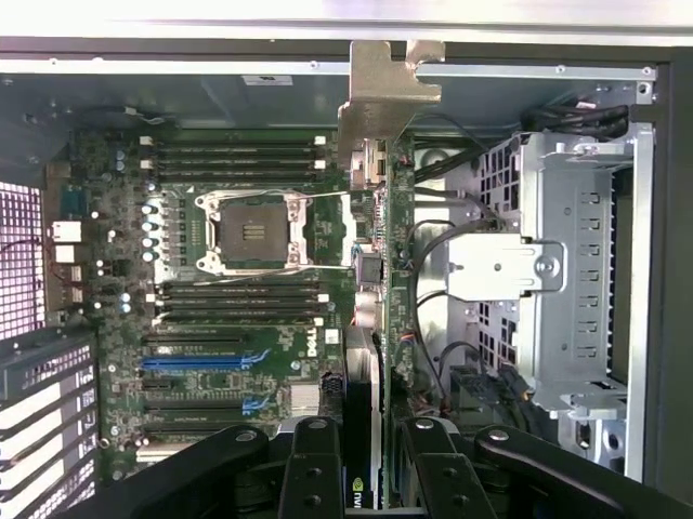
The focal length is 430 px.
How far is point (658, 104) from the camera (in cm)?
24.1
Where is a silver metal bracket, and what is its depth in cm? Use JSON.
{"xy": [494, 267], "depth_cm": 30.8}
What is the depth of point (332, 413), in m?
0.123
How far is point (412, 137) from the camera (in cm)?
38.0
